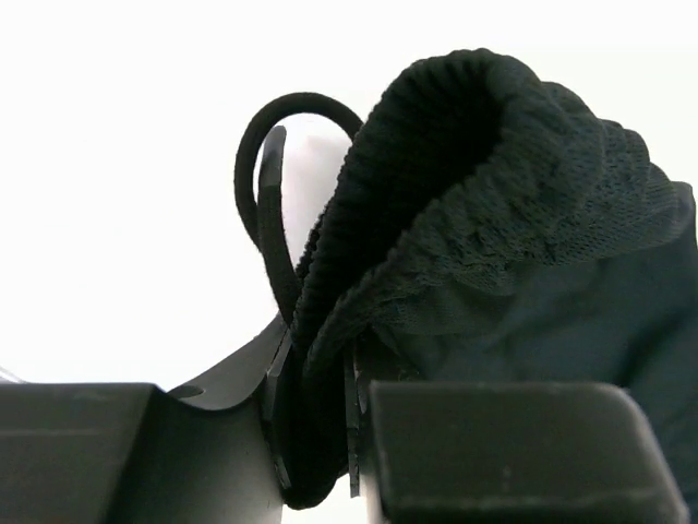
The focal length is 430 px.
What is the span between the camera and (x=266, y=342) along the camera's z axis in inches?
4.09

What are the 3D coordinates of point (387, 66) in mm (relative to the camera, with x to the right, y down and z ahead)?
(23, -100, 210)

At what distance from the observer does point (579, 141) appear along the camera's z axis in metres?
0.098

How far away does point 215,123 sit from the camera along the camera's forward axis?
0.739 ft

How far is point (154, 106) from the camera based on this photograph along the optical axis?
22.3cm

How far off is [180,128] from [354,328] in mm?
174

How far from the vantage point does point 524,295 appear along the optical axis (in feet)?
0.541

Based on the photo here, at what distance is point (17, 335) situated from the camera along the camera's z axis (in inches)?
11.30

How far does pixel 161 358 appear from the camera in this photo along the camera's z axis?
28.9 cm

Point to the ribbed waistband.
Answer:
(458, 207)

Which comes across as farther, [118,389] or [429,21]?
[429,21]

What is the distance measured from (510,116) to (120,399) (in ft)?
0.308

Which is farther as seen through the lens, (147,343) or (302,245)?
(147,343)

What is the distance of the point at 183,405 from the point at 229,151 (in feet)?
0.689

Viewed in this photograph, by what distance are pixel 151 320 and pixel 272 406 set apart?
0.763 ft

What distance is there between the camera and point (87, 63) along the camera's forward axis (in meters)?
0.216

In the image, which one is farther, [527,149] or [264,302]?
[264,302]

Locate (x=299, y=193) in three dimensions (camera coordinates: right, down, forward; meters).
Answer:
(-0.023, -0.041, 0.238)
